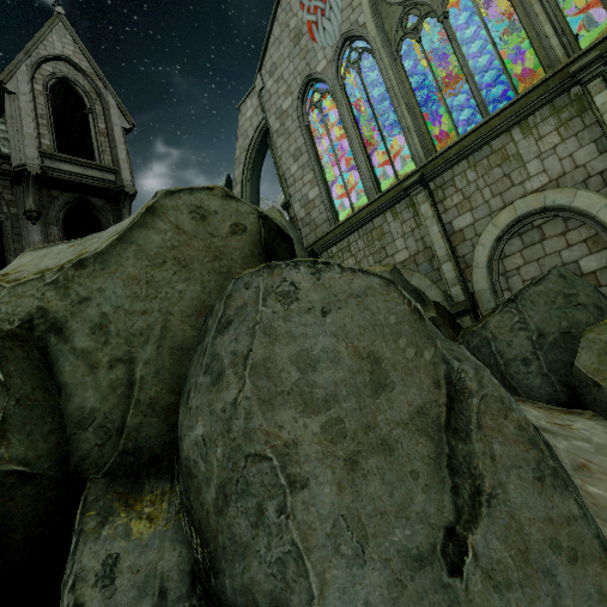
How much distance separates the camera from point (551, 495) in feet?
6.34

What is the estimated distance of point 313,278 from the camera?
2216 millimetres

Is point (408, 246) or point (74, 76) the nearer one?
point (408, 246)

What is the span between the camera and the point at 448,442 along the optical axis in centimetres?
200

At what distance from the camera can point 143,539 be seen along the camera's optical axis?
200cm

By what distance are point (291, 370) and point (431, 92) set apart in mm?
28827

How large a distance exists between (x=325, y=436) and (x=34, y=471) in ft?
5.36

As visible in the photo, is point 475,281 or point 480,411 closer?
point 480,411

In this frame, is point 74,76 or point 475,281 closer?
point 475,281

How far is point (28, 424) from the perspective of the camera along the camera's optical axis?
2.16 meters

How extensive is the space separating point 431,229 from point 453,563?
1158 cm

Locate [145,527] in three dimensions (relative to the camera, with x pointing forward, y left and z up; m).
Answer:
(2.06, 0.86, -1.23)

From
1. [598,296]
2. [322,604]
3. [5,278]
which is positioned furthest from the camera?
[598,296]

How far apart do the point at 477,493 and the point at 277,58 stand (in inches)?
818

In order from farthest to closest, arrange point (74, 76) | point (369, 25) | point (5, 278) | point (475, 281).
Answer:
point (74, 76) > point (369, 25) > point (475, 281) > point (5, 278)

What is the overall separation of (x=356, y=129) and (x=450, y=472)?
15.4 metres

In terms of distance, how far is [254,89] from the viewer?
63.9 feet

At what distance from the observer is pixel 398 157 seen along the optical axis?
27.4m

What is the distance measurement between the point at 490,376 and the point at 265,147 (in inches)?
770

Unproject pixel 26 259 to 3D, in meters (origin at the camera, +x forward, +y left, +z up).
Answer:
(2.83, 1.98, 0.31)

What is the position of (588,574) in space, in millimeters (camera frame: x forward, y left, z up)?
(1774, -1399, -1328)

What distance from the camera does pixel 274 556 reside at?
1702mm

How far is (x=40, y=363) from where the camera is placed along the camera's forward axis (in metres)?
2.39
